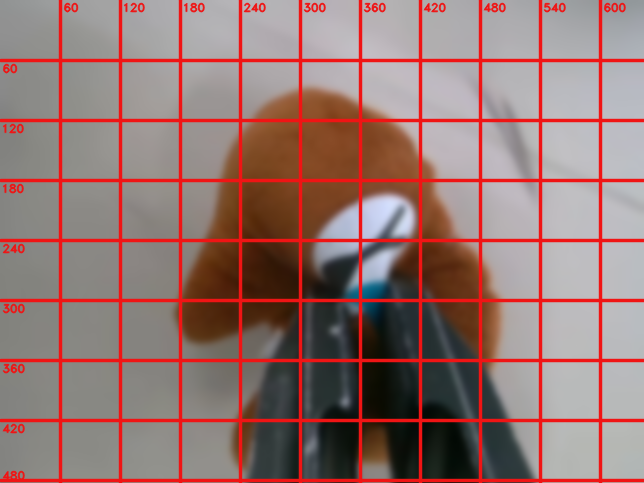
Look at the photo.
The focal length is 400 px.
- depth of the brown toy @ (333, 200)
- 7.9cm.
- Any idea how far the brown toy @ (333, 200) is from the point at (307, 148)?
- 1.4cm.
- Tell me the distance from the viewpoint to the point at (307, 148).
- 8.4cm.
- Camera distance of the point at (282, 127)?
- 8.7cm.
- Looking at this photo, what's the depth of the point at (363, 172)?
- 8.1cm.
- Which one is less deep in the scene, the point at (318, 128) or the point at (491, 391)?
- The point at (491, 391).
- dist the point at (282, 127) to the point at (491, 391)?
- 6.5cm.
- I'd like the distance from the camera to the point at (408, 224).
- 8.4cm.
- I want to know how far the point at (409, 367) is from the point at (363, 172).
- 3.9cm.
